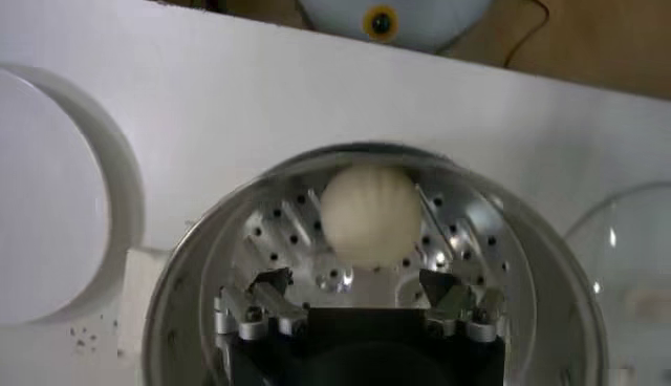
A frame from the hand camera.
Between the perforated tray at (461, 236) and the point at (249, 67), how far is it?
29.8 cm.

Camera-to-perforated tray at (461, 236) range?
27.1 cm.

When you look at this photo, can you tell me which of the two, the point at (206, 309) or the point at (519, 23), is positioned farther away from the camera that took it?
The point at (519, 23).

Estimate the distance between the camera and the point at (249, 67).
40.0 cm.

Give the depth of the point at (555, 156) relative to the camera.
40.6 cm.

